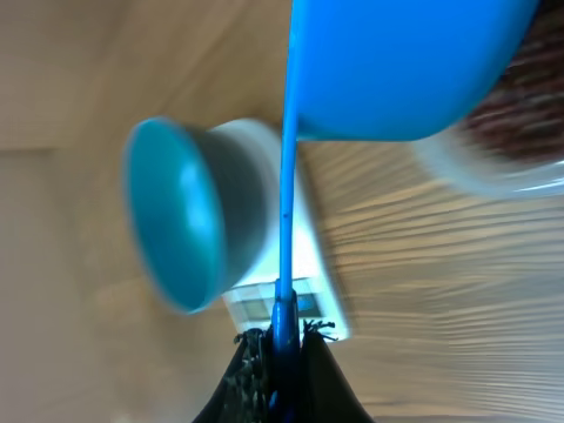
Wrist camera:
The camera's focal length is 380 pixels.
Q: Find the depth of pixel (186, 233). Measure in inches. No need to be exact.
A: 16 inches
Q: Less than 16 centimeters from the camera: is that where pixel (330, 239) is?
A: No
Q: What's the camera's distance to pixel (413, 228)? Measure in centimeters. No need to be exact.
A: 27 centimeters
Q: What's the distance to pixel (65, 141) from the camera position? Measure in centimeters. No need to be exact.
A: 89 centimeters
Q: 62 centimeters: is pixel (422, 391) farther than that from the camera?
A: No
